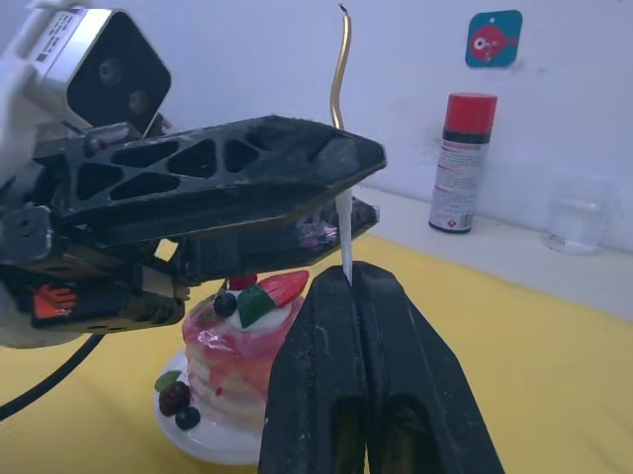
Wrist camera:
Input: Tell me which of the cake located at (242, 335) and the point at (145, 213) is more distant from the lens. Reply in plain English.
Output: Seen from the camera, of the cake located at (242, 335) and the point at (145, 213) the further one is the cake located at (242, 335).
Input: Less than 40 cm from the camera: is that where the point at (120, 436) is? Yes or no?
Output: yes
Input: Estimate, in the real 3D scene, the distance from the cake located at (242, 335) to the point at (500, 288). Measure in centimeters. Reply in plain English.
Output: The direct distance between the cake located at (242, 335) and the point at (500, 288) works out to 30.5 cm.
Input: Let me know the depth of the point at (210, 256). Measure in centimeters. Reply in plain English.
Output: The camera is separated from the point at (210, 256) by 14.9 cm.
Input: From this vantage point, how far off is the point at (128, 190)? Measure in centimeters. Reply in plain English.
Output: The range from the camera to the point at (128, 190) is 9.0 cm.
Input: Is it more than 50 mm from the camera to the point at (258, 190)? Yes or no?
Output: yes
